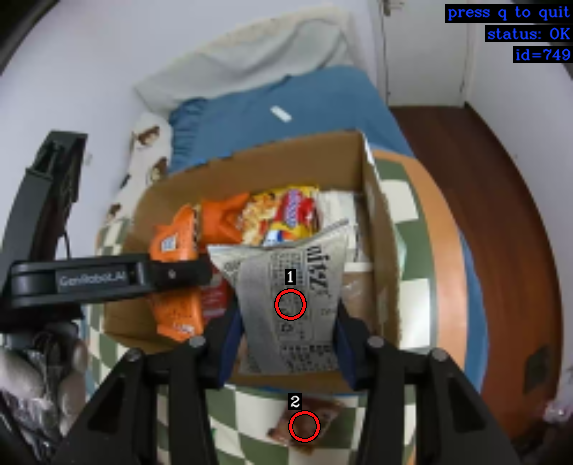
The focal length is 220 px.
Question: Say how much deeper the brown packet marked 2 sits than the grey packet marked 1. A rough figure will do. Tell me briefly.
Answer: Approximately 108 mm.

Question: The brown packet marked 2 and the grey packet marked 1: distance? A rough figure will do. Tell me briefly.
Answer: roughly 228 mm

